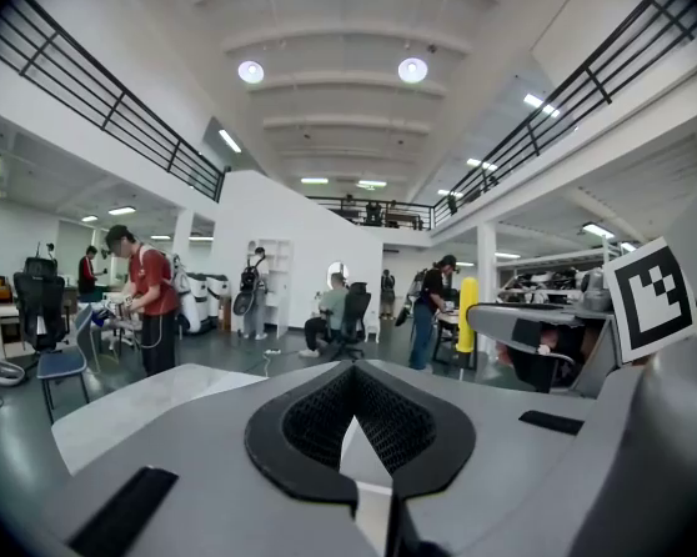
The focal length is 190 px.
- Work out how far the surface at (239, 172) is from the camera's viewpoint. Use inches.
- about 139.6 in
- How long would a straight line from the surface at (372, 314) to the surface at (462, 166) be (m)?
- about 5.857 m
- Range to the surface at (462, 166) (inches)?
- about 205.9 in
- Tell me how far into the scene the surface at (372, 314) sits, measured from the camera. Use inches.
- about 139.7 in
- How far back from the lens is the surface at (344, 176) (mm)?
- about 6815 mm
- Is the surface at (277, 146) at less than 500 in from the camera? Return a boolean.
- true
